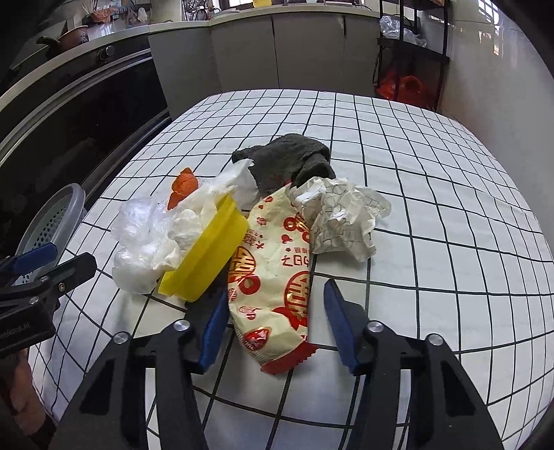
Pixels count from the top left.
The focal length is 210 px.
[request] Depth of the surface at (x=199, y=108) from the viewer? Reply in plain English.
[reply] 413 millimetres.
[request] what is distance of the surface at (x=249, y=406) to the camera
Reply in plain English.
[reply] 90 millimetres, roughly.
[request] Estimate depth: the surface at (x=419, y=337). Reply in plain English.
[reply] That's 103 millimetres.
